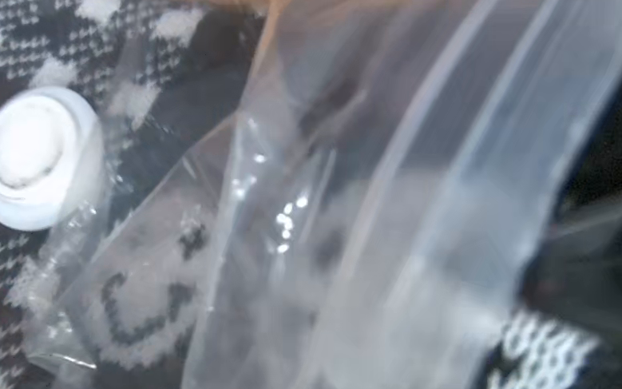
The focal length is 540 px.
So which is further, the surface at (15,280) or the surface at (54,84)? Answer in a sentence.

It's the surface at (54,84).

Kindly provide the distance between the surface at (15,212) and the surface at (29,196). Tell me briefly.

Around 0.8cm.

How far away does the surface at (25,139) sit from the point where this was shot? Answer in a sentence.

I'd estimate 20.9cm.

Work out how far the surface at (29,196) is from the camera's viewpoint. Tell me briefly.

Somewhere near 20.0cm.

I need the actual distance from the surface at (15,280) to the surface at (25,139), not the on-screen one. Tell me briefly.

Around 5.7cm.

Camera-to-surface at (15,212) range? Answer in a sentence.

The surface at (15,212) sits about 19.7cm away.

